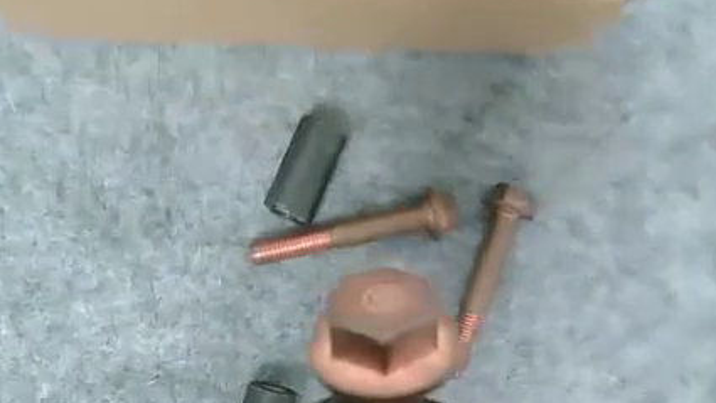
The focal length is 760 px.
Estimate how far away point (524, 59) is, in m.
0.292
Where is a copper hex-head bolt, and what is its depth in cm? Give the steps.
Pixel: (433, 216)
Edge pixels: (260, 264), (456, 207)
Size in pixels = √((456 − 260)² + (264 − 207)²) = 204 px
True size ≈ 7.2 cm
Distance from the camera = focal length × true size ÷ size in pixels = 760 × 7.2 ÷ 204 = 26.8 cm
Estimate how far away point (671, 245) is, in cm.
31.1
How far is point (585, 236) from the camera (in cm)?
30.2
